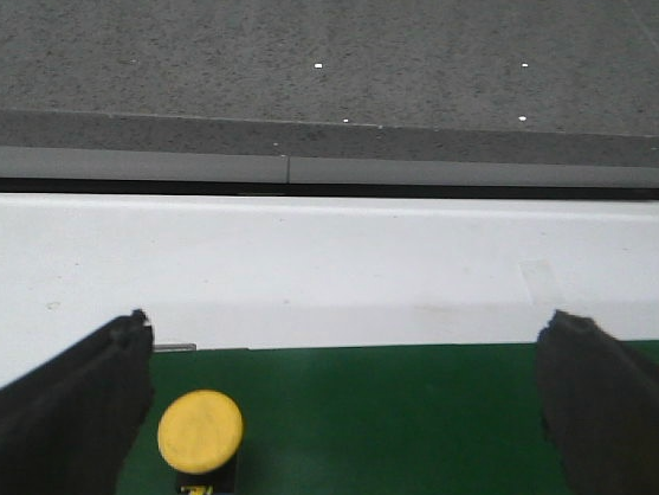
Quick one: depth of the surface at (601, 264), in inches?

about 20.8 in

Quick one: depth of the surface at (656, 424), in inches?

about 2.9 in

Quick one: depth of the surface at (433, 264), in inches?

about 20.3 in

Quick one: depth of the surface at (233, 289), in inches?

about 19.0 in

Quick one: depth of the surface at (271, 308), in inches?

about 18.7 in

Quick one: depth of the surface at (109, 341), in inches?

about 3.7 in

